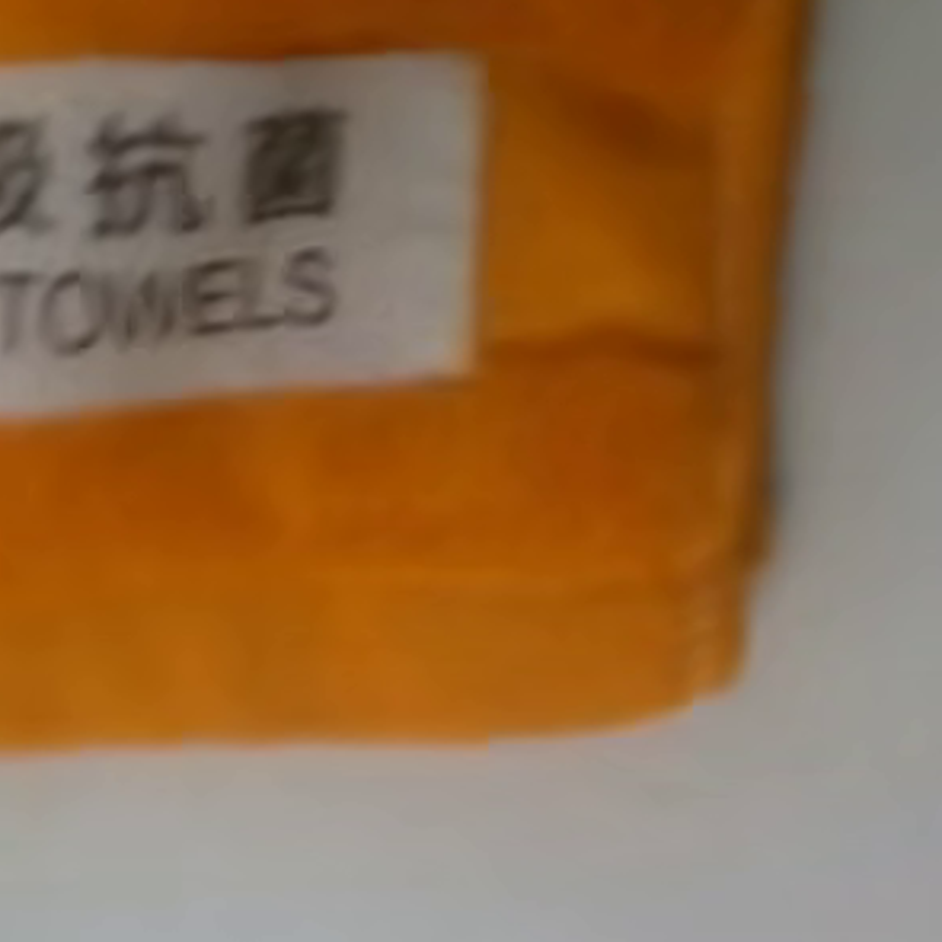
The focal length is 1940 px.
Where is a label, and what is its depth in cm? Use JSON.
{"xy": [59, 237], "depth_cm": 18.6}
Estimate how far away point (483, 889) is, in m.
0.20
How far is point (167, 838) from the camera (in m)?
0.20
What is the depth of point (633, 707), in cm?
19.5
